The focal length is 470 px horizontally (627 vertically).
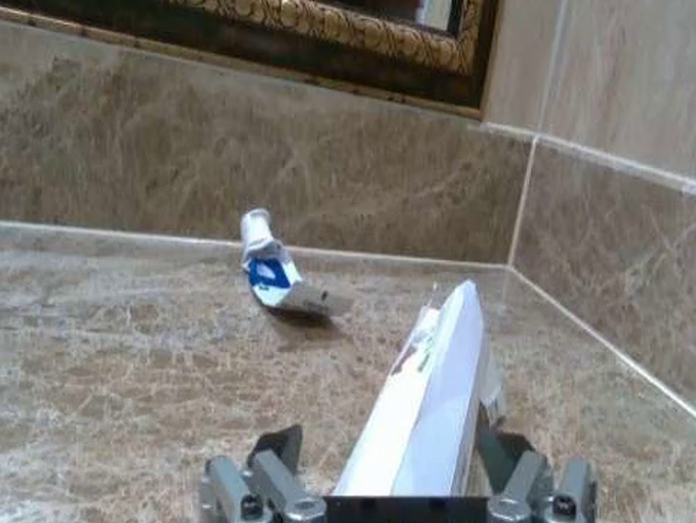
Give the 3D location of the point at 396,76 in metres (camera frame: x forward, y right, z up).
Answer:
(0.476, 0.049, 0.139)

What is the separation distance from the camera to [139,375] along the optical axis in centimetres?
26.9

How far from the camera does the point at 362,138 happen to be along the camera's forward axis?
0.479 meters

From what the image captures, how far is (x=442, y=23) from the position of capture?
474 millimetres

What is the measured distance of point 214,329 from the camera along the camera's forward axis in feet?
1.072

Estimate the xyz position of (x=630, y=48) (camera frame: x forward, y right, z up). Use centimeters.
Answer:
(43.8, 26.8, 15.2)

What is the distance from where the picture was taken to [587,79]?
48.7 centimetres

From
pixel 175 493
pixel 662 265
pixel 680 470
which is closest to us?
pixel 175 493

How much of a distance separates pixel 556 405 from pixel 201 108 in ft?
1.150

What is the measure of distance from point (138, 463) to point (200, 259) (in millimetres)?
223

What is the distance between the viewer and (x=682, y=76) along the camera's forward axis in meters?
0.388

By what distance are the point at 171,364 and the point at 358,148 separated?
0.866 feet

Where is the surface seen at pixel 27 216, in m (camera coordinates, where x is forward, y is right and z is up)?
(0.412, -0.275, 0.029)

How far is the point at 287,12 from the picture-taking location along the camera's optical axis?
420mm

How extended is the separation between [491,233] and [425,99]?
0.481 ft

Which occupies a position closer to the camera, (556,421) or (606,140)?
(556,421)

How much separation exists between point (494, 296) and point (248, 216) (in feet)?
0.831

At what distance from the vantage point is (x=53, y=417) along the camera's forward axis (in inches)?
9.06

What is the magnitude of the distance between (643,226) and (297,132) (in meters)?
0.320

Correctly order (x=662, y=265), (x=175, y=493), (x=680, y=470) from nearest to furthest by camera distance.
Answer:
(x=175, y=493), (x=680, y=470), (x=662, y=265)

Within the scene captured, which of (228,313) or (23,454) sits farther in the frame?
(228,313)

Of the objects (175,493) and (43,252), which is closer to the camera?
(175,493)

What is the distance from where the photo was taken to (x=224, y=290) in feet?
1.250
